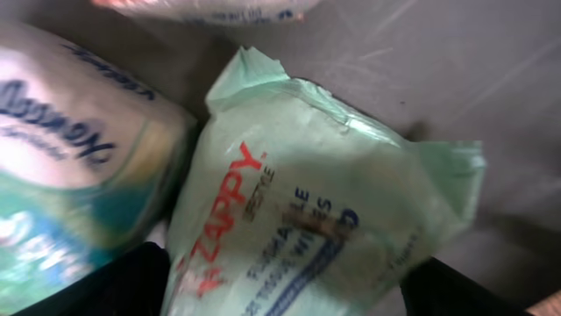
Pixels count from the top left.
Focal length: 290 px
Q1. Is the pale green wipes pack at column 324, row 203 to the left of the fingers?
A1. no

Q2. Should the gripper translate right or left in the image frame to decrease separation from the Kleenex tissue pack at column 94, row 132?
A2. left

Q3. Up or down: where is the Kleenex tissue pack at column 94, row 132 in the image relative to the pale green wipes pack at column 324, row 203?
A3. up

